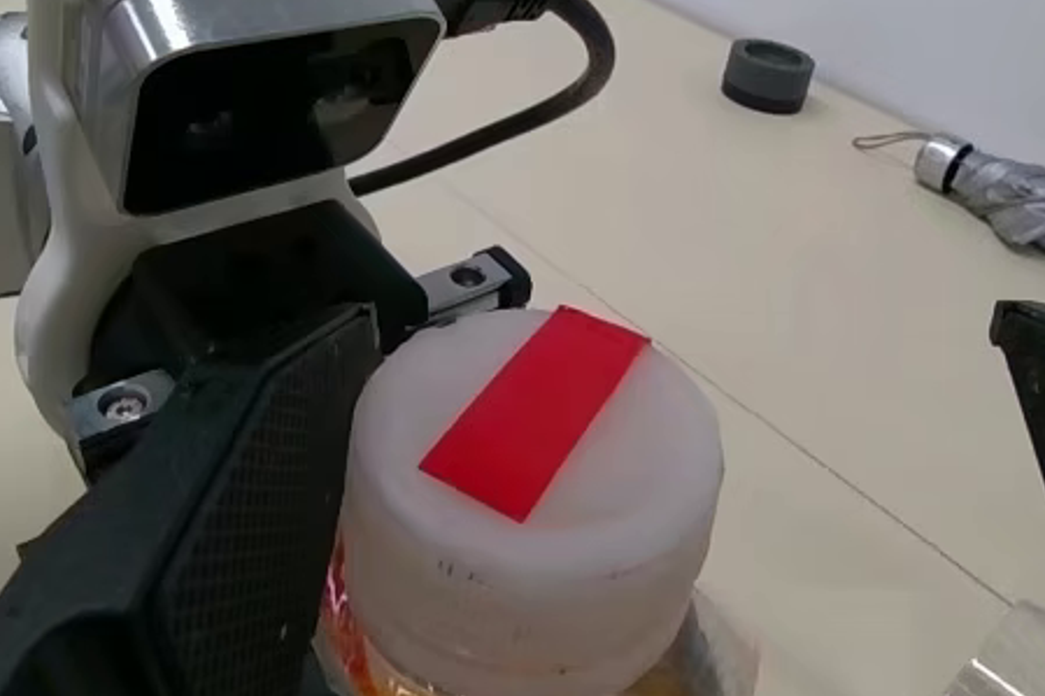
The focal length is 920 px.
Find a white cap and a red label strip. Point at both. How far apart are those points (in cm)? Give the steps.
White cap: pixel (529, 618), depth ~ 9.0 cm
Red label strip: pixel (503, 452), depth ~ 9.8 cm
Gap across the image ~ 1.5 cm
Depth gap = 9.8 - 9.0 = 0.8 cm
Straight-line distance = sqrt(gap across the image**2 + depth gap**2) = sqrt(1.5**2 + 0.8**2) = 1.7 cm
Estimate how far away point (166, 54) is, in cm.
10.0
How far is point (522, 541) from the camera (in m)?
0.090
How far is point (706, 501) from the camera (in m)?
0.098
